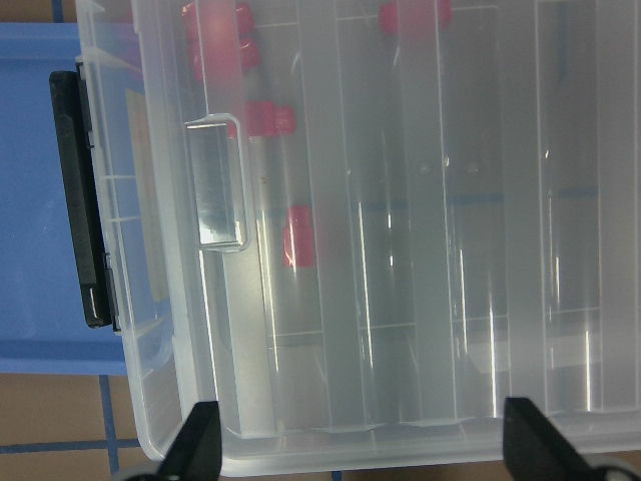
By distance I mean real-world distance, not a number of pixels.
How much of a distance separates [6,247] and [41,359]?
0.392 ft

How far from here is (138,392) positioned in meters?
0.31

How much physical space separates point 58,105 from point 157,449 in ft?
0.79

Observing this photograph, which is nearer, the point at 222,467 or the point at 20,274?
the point at 222,467

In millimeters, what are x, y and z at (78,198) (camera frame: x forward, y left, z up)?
(319, 168, 30)

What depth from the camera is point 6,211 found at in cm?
46.7

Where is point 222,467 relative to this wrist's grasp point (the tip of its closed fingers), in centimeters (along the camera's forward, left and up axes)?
(15.5, 8.1, -9.5)

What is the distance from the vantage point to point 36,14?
0.45 meters

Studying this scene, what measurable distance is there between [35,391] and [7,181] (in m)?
0.22

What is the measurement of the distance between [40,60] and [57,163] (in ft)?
0.33

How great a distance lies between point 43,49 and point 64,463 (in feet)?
1.40

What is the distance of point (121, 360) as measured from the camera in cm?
46.4

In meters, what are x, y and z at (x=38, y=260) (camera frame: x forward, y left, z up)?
(0.472, 0.290, -0.018)

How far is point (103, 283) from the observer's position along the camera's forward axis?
32.8 centimetres

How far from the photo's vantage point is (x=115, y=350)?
47.4 cm

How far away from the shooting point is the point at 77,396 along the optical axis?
49.1 cm

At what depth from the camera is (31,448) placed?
19.64 inches

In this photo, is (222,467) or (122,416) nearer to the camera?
(222,467)

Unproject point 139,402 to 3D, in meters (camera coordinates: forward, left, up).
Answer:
(0.313, 0.124, -0.108)

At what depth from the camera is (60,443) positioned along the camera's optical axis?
1.634 feet

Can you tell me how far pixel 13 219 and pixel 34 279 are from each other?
6.3cm

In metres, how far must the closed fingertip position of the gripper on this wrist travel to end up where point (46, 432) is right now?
0.48
